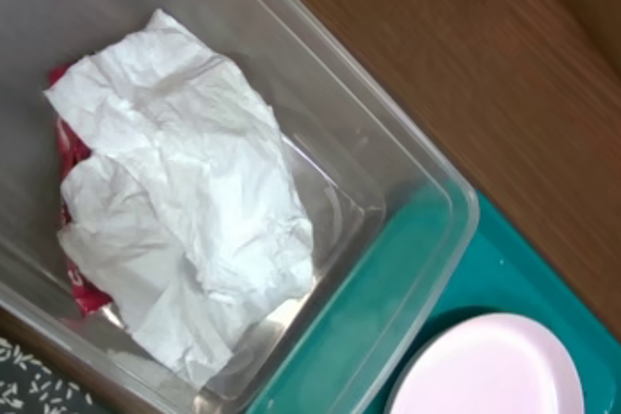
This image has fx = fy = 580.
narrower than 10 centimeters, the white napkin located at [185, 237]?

No

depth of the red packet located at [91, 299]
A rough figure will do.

30 centimeters

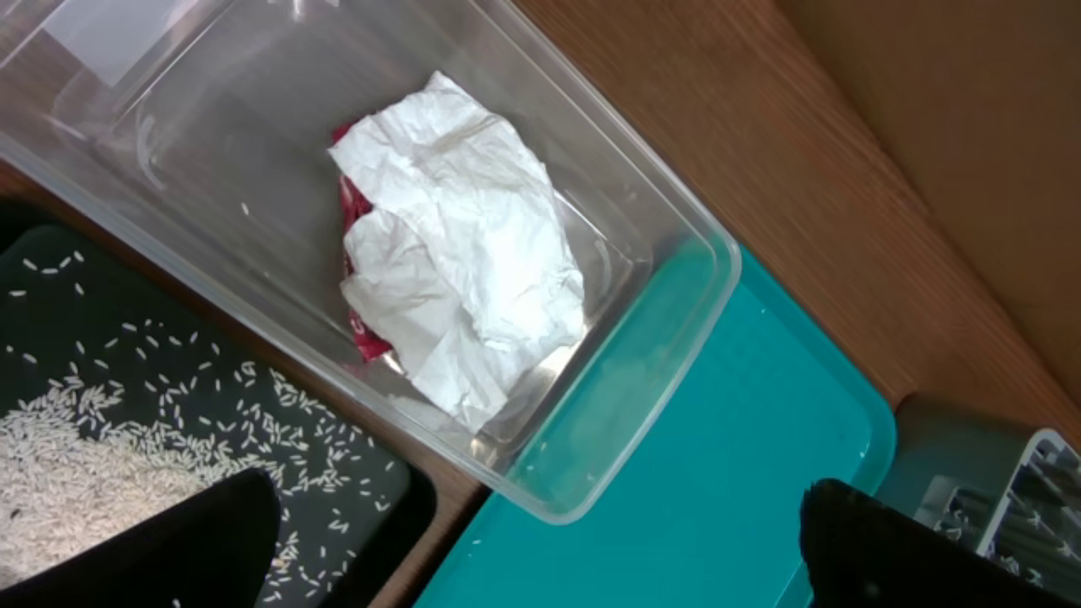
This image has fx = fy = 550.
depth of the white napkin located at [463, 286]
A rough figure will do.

30 centimeters

